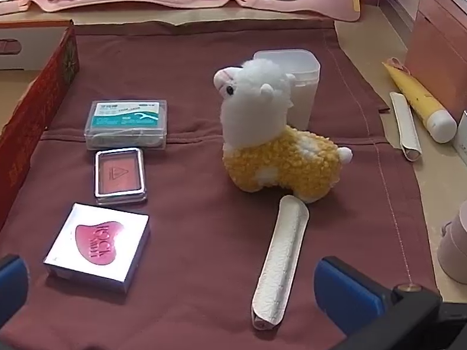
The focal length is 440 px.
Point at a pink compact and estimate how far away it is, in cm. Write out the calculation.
Pixel: (118, 175)
Edges: (94, 179), (145, 174)
Size in pixels = √((145 - 94)² + (179 - 174)²) = 51 px
Physical size ≈ 4.8 cm
Distance = focal length · physical size / size in pixels = 440 · 4.8 / 51 = 41.4 cm
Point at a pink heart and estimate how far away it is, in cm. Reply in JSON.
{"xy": [97, 249], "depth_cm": 33.7}
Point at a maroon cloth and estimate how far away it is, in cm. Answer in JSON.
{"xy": [191, 59], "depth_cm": 58.5}
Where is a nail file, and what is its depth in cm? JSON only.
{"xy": [280, 259], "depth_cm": 32.7}
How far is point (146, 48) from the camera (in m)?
0.611
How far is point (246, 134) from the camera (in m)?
0.362
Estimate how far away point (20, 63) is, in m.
0.573
